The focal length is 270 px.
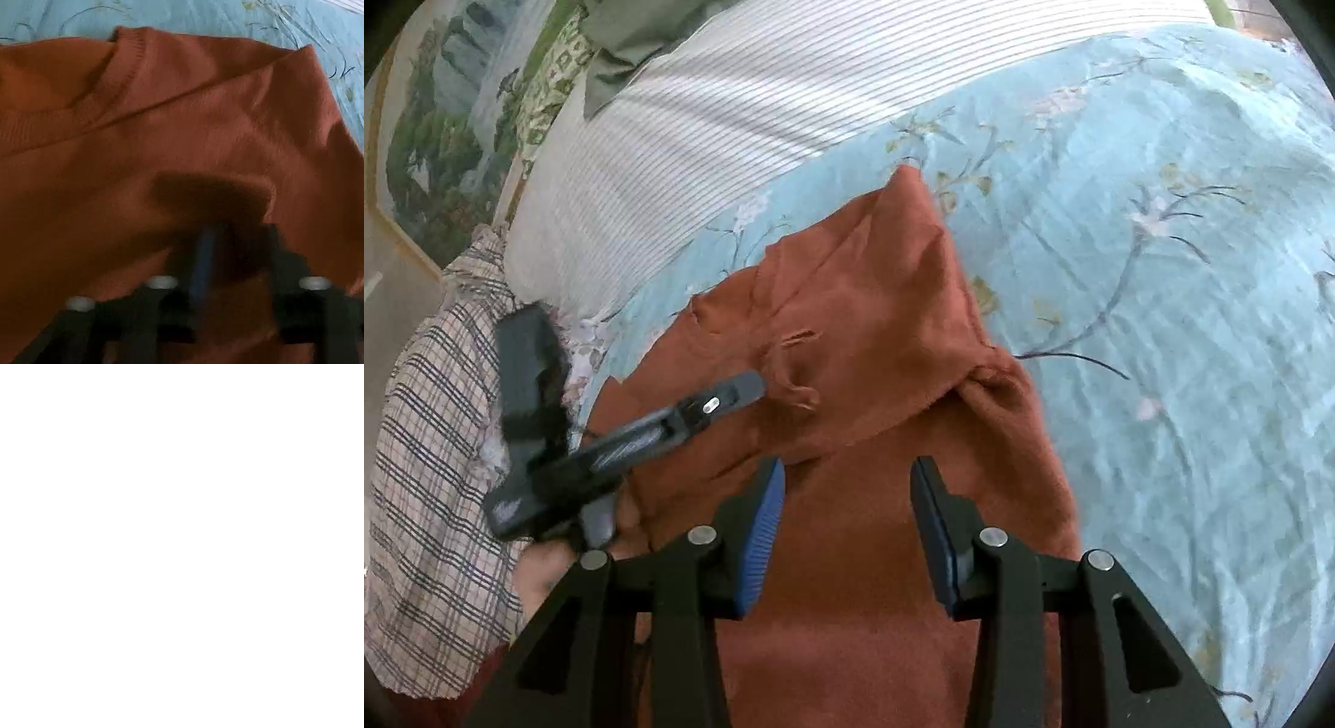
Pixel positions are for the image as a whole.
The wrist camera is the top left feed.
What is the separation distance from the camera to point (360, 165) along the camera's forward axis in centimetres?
17.6

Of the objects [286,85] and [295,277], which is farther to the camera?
[286,85]

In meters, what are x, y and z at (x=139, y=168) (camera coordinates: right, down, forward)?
(-0.026, -0.007, 0.166)

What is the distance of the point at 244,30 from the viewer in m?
0.242

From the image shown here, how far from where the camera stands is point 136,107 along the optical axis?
0.182 m

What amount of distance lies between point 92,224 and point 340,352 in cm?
13.1

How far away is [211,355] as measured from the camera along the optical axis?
4.83 inches

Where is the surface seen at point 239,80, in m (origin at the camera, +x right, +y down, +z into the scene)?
(0.043, -0.078, 0.200)

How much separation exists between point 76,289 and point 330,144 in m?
0.195

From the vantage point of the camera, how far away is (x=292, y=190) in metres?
0.170

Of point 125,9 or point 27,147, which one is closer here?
point 27,147

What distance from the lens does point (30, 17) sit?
198 millimetres

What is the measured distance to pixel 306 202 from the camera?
16.7 centimetres

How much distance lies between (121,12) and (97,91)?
11.0 cm

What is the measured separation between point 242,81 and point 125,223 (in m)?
0.137

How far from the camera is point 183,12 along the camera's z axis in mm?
242

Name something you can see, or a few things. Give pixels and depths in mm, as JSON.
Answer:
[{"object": "rust-orange knit sweater", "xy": [109, 145], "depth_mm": 171}]

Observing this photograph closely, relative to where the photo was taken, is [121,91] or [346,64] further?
[346,64]
